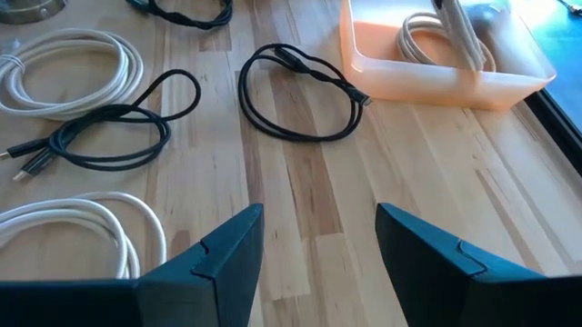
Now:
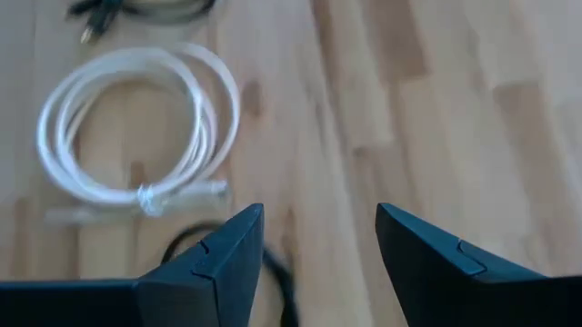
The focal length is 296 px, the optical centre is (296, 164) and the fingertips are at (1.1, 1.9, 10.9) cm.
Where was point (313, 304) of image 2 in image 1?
out of view
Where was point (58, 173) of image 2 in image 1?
out of view
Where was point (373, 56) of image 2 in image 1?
[294, 211]
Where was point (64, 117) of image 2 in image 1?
out of view
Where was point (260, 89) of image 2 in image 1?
[190, 237]
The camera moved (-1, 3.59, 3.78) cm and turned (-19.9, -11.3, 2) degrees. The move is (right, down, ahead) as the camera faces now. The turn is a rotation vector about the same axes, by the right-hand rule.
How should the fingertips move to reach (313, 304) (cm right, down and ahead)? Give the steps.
In image 1: out of view, so can't triangulate
Estimated depth ≈ 21.6 cm
Right of the camera ≈ 1.3 cm
Down from the camera ≈ 10.4 cm
From the fingertips = (right, down, depth) − fingertips = (1.3, 10.4, 21.6) − (1.1, 1.9, 10.9) = (0.2, 8.5, 10.7) cm
Between the fingers? no
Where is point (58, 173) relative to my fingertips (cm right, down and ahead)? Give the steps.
In image 1: out of view, so can't triangulate
Estimated depth ≈ 22.4 cm
Right of the camera ≈ -18.3 cm
Down from the camera ≈ 0.7 cm
From the fingertips = (right, down, depth) − fingertips = (-18.3, 0.7, 22.4) − (1.1, 1.9, 10.9) = (-19.4, -1.2, 11.5) cm
Between the fingers? no
